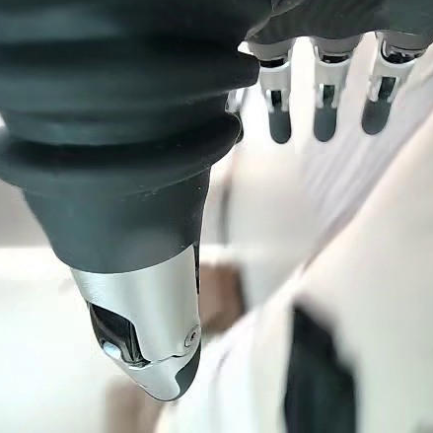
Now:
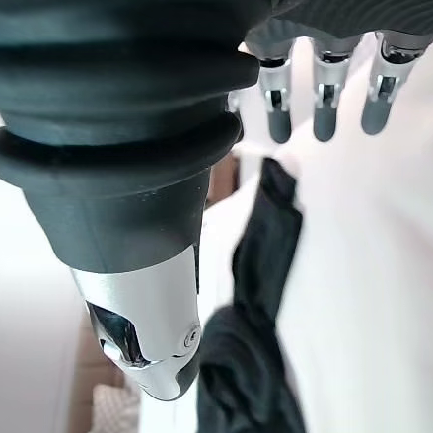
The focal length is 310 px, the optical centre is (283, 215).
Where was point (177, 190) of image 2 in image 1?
on the gripper
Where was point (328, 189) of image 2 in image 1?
[373, 334]
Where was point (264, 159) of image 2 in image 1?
[295, 306]
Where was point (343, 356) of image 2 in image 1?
out of view
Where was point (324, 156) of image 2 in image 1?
[356, 298]
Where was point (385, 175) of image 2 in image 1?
[426, 314]
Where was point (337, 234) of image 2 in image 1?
[400, 385]
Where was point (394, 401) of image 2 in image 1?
out of view
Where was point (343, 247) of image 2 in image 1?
[411, 399]
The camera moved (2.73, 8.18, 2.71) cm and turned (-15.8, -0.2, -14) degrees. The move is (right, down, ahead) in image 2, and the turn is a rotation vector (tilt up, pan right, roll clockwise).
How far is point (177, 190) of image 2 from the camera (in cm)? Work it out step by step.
In image 1: it moves with the camera, so can't triangulate
Estimated depth ≈ 5.8 cm
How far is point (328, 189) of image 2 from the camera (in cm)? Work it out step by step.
In image 1: (373, 334)
Lens distortion: small
Corrected for the turn = (373, 334) rotated by (15.8, 0.2, 14) degrees = (348, 261)
Disparity in y = 261 − 189 = 72 px
Pixels from centre = 261 − 215 = 46 px
Depth = (focal length × move down − pixels from centre × move ahead) / disparity = (310 × 8.18 − 46 × 2.71) / 72 = (2535.8 − 124.66) / 72 = 2411.14 / 72 = 33.5 cm
